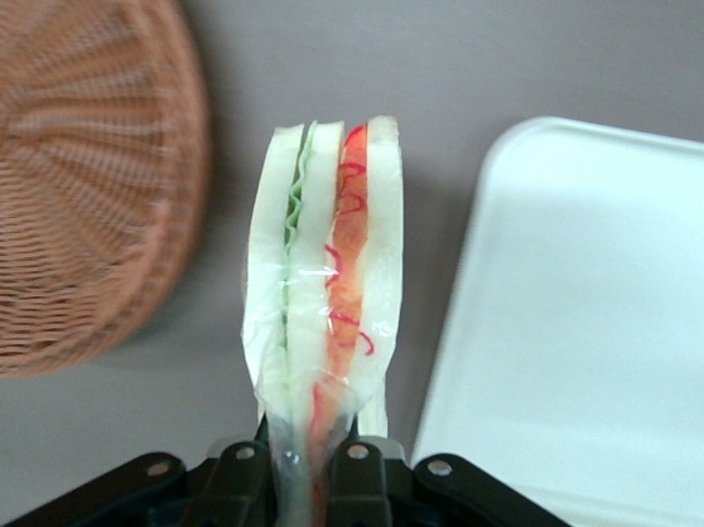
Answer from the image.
What distance is pixel (398, 521) from the camera at in cm? Return JSON. Answer: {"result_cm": 10.8}
Tell me the distance from the viewpoint to pixel (666, 496). [cm] Return JSON. Answer: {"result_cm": 33.8}
Camera distance of pixel (485, 391) in cm? Return JSON. Answer: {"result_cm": 32.5}
Depth reading at pixel (17, 255) in cm? Return JSON. Answer: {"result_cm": 30.9}
the depth at pixel (464, 120) in cm? Return JSON. Answer: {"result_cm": 27.3}
Let me know the depth of pixel (167, 285). [cm] Return JSON. Answer: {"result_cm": 25.6}
